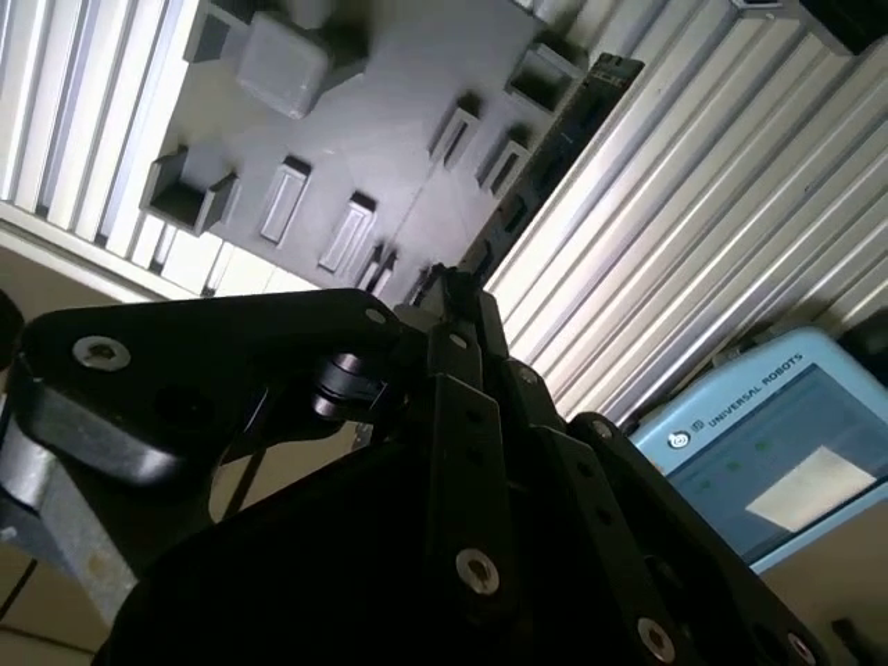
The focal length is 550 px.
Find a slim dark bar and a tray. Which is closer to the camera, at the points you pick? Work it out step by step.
Slim dark bar: pixel (554, 154), depth ≈ 15.2 cm
Tray: pixel (347, 154), depth ≈ 34.5 cm
Depths: 15.2 < 34.5
Closer to the camera: slim dark bar
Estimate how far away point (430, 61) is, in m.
0.32
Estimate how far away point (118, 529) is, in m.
0.06
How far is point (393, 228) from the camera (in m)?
0.37
